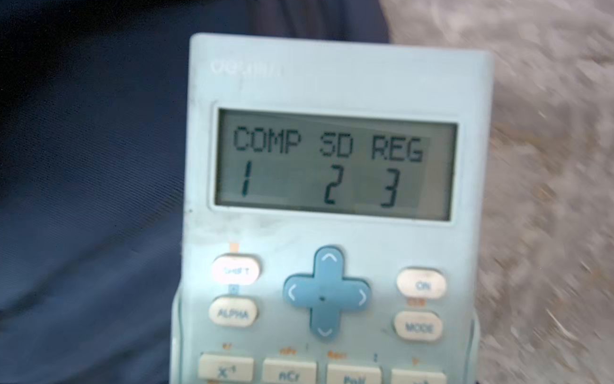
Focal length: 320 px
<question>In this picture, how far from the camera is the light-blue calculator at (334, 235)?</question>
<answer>Roughly 7.8cm.</answer>
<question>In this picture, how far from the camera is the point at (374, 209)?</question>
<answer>Roughly 7.8cm.</answer>
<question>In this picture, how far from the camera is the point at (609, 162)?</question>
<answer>Roughly 18.3cm.</answer>
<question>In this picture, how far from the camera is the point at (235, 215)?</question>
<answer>Roughly 7.9cm.</answer>
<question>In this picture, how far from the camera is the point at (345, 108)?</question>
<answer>Roughly 7.9cm.</answer>
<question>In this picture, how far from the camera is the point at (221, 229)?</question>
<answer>Roughly 7.9cm.</answer>
